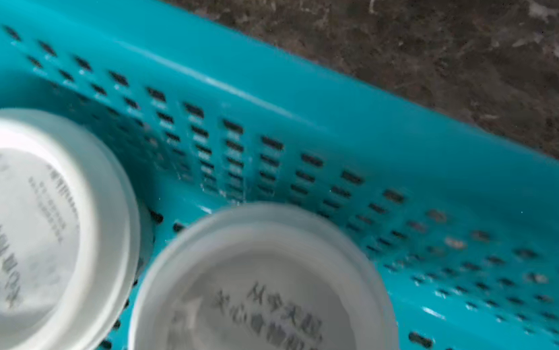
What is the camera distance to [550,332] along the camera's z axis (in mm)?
164

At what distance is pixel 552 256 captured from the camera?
0.11 m

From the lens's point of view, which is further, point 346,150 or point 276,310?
point 276,310

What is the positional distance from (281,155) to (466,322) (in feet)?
0.39

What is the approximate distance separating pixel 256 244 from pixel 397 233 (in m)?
0.04

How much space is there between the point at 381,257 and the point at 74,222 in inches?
4.02

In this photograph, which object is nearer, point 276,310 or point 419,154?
point 419,154

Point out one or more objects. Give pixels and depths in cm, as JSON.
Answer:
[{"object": "turquoise basket", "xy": [95, 25], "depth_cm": 9.7}]

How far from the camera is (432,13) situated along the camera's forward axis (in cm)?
20.5

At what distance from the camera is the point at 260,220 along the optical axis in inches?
4.60

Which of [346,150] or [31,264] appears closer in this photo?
[346,150]

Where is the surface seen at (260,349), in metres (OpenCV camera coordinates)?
(-0.005, 0.042, 0.119)

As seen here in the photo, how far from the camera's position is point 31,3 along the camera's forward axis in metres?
0.10

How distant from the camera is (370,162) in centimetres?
9.9

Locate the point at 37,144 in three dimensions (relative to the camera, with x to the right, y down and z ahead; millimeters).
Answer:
(-65, -8, 117)

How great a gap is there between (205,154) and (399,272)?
0.279 ft

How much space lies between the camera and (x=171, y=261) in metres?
0.12

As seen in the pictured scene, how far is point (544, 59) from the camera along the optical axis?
20.4 cm
